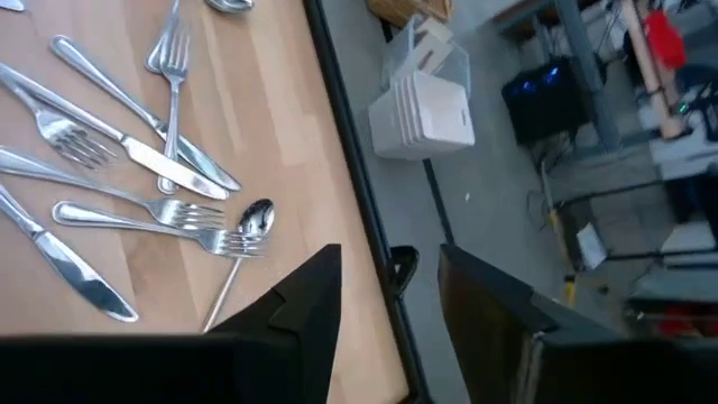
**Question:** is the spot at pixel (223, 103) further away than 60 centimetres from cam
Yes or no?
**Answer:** no

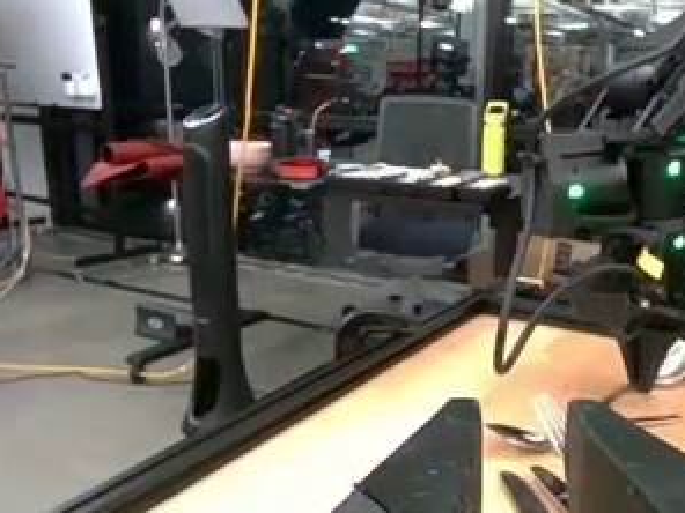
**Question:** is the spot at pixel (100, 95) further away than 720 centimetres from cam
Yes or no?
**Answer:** no

